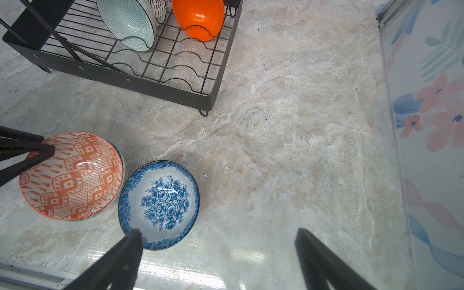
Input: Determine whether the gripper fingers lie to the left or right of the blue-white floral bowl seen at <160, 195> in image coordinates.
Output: right
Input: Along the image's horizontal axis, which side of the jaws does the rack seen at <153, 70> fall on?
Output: left
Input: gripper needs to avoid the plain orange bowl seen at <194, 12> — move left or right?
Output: right
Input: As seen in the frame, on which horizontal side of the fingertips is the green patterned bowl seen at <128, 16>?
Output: left
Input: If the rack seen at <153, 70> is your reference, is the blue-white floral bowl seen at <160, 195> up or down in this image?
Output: down
